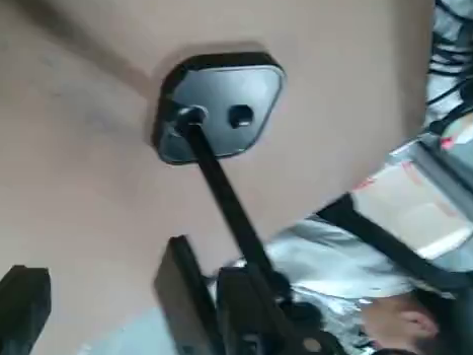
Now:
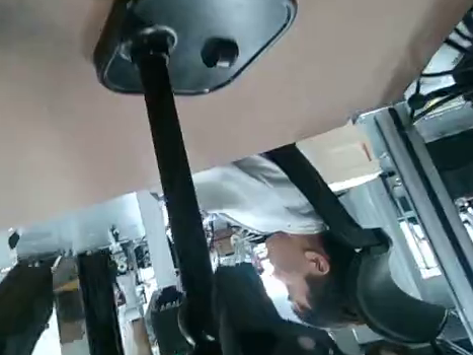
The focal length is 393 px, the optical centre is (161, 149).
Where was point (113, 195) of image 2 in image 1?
hidden
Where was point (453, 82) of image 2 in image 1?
[459, 101]
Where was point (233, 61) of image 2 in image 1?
[252, 120]
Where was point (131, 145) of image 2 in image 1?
[194, 219]
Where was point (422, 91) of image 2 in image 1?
[439, 117]
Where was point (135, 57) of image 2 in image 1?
[182, 133]
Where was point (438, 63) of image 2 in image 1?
[435, 90]
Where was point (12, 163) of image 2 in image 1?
[101, 252]
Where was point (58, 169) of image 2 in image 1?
[137, 254]
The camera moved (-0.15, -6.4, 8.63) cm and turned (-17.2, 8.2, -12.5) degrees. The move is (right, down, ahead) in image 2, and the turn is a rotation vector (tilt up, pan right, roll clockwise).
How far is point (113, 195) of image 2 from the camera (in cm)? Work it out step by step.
In image 1: hidden, so can't triangulate
Estimated depth ~ 66.7 cm
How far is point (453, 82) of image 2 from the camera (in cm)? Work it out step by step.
In image 1: (459, 101)
Lens distortion: small
Corrected for the turn = (459, 101) rotated by (17.2, -8.2, 12.5) degrees = (408, 45)
Shift in x = 408 - 453 = -45 px
Pixels from centre = 408 - 161 = 247 px
Depth = (focal length * move right - pixels from centre * move ahead) / shift = (393 * (-0.15) - 247 * 8.63) / (-45) = (-58.95 - 2131.61) / (-45) = -2190.56 / (-45) = 48.7 cm
